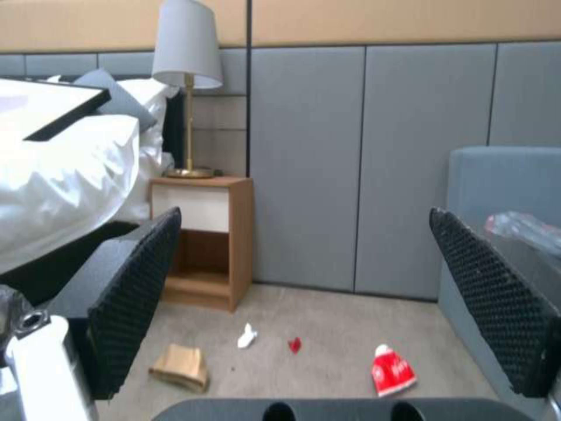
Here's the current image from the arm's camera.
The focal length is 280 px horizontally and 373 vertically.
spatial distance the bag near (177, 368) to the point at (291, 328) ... 0.45m.
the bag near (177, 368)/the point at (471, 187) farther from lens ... The point at (471, 187).
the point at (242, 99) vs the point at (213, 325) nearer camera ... The point at (213, 325).
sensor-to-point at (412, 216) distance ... 1.32m.
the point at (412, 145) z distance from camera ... 1.29m.
